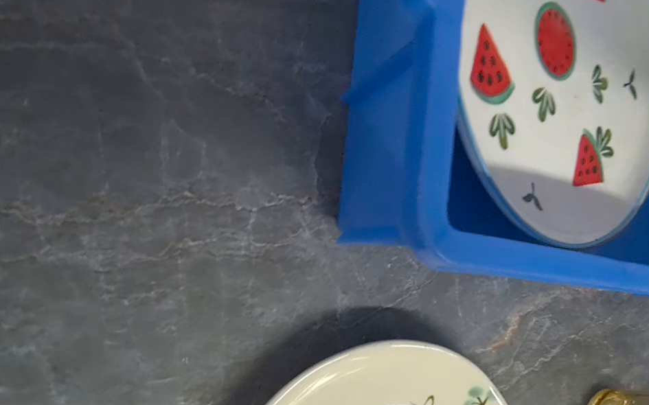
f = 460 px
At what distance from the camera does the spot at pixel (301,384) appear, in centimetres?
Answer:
Approximately 20.9 cm
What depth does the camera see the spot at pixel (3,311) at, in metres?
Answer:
Approximately 0.187 m
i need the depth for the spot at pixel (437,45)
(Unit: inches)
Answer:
Approximately 6.2 in
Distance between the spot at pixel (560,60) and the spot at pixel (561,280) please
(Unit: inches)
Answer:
Approximately 6.0 in
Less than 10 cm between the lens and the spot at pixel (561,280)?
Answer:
Nope
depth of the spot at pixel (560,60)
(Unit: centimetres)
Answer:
Approximately 27.6 cm
